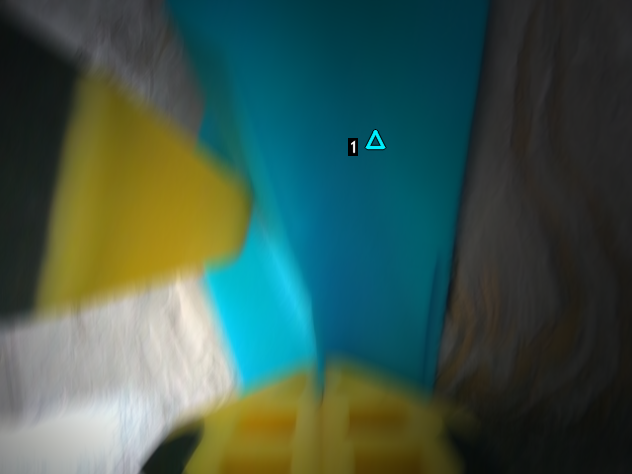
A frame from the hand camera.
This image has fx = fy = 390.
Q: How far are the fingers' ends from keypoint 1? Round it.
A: 6 cm
